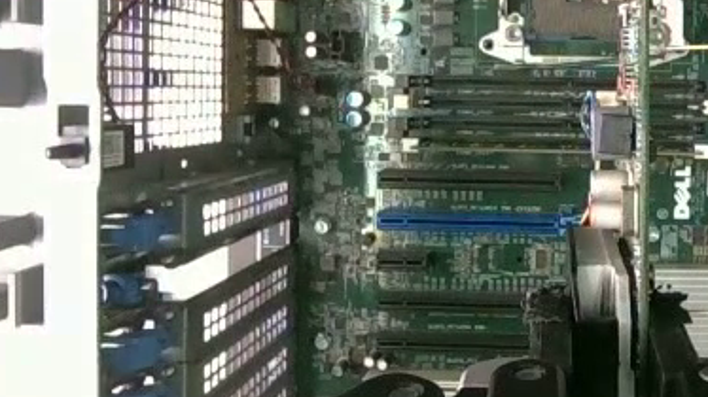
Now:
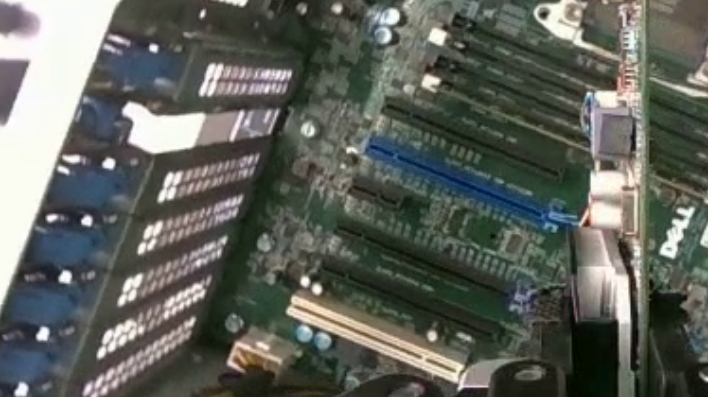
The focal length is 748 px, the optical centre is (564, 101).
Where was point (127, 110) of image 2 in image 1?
[148, 272]
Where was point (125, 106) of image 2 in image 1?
[145, 270]
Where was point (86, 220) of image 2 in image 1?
[148, 380]
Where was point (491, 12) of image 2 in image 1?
[441, 61]
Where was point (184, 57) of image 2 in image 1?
[178, 209]
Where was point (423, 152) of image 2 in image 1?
[429, 208]
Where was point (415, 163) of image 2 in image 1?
[426, 221]
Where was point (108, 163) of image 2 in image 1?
[148, 324]
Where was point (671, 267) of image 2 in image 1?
[689, 227]
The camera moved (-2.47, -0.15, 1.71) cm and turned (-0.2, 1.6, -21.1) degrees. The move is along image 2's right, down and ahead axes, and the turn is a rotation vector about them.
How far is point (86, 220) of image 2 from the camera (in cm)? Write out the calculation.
In image 1: (148, 380)
Lens distortion: small
Corrected for the turn = (148, 380) rotated by (0.2, -1.6, 21.1) degrees = (47, 207)
Shift in x = 47 - 86 = -39 px
Pixels from centre = 47 - 564 = -517 px
Depth = (focal length * move right - pixels from centre * move ahead) / shift = (748 * (-2.47) - (-517) * 1.71) / (-39) = (-1847.56 - (-884.07)) / (-39) = -963.49 / (-39) = 24.7 cm
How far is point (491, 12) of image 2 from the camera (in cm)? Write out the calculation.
In image 1: (441, 61)
Lens distortion: small
Corrected for the turn = (441, 61) rotated by (0.2, -1.6, 21.1) degrees = (443, 13)
Shift in x = 443 - 491 = -48 px
Pixels from centre = 443 - 564 = -121 px
Depth = (focal length * move right - pixels from centre * move ahead) / shift = (748 * (-2.47) - (-121) * 1.71) / (-48) = (-1847.56 - (-206.91)) / (-48) = -1640.65 / (-48) = 34.2 cm
